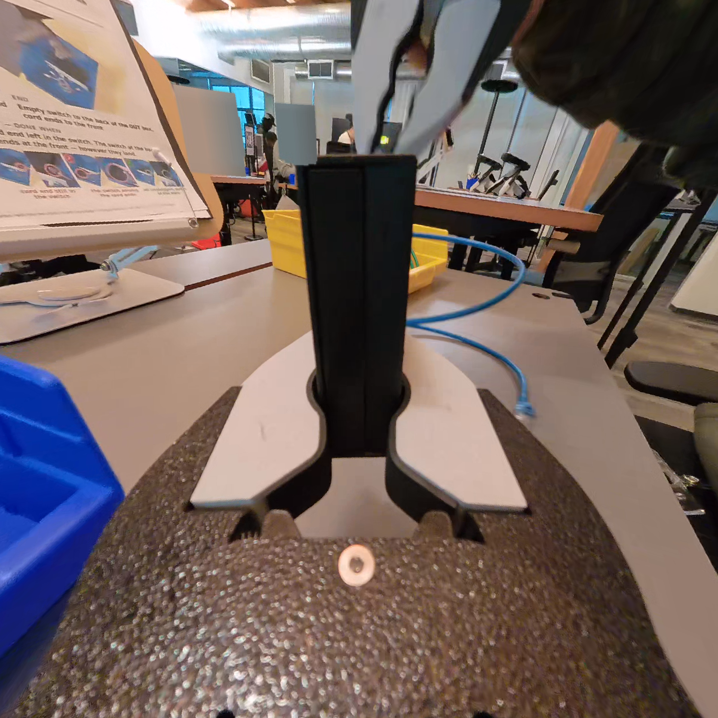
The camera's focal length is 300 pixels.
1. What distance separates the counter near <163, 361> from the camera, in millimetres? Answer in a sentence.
Looking through the camera, the counter near <163, 361> is about 299 mm away.
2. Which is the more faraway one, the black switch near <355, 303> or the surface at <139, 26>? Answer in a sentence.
Comparing the surface at <139, 26> and the black switch near <355, 303>, the more distant object is the surface at <139, 26>.
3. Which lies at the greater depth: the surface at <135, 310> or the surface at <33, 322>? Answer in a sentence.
Between the surface at <33, 322> and the surface at <135, 310>, the one that lies farther from the camera is the surface at <135, 310>.
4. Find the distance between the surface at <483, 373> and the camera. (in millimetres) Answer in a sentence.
Measured from the camera, the surface at <483, 373> is 341 mm away.
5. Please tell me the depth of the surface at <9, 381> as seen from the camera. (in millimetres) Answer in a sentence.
The surface at <9, 381> appears at a camera distance of 115 mm.
